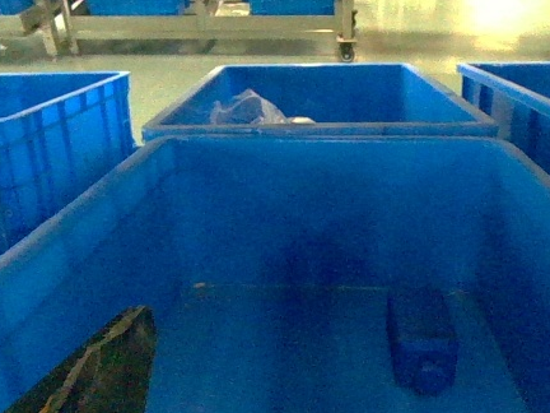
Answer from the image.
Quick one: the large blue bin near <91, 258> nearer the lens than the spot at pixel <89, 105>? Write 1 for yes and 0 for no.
1
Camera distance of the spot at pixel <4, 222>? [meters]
Close to 0.57 m.
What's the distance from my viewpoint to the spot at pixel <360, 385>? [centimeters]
Depth: 39 cm.
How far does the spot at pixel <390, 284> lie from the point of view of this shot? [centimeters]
50 cm, roughly.
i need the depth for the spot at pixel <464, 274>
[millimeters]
It's roughly 475 mm from the lens.
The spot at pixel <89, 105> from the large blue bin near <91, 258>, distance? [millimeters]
509 mm or so.
